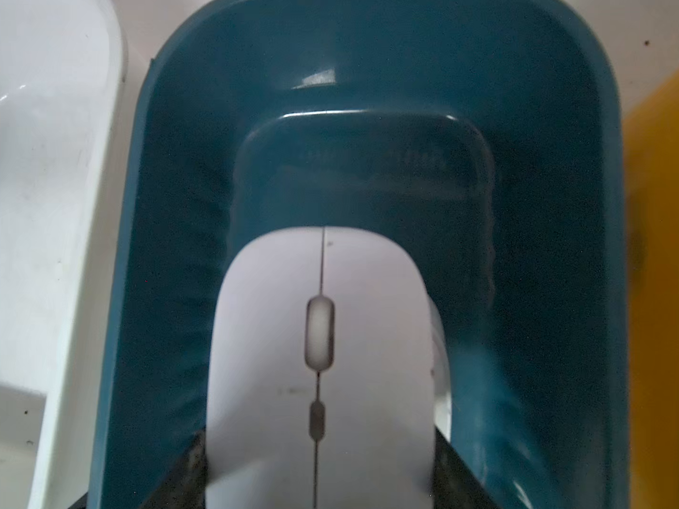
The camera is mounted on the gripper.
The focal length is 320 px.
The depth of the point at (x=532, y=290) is 131 millimetres.
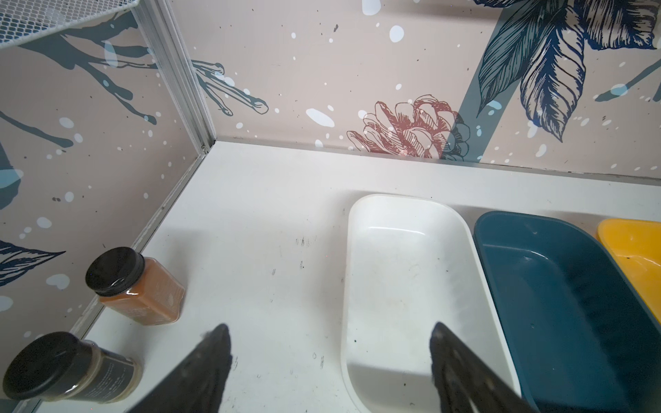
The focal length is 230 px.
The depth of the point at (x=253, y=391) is 250 millimetres.
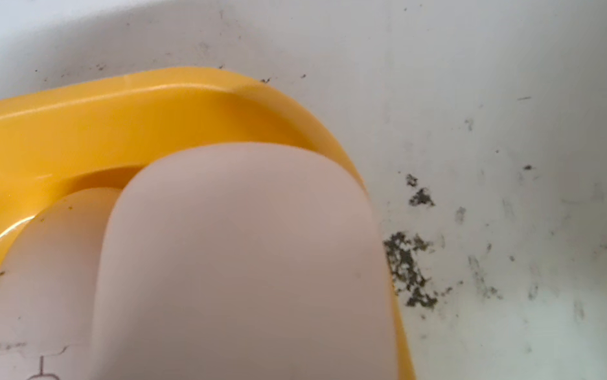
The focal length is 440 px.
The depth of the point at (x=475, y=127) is 183 millimetres.
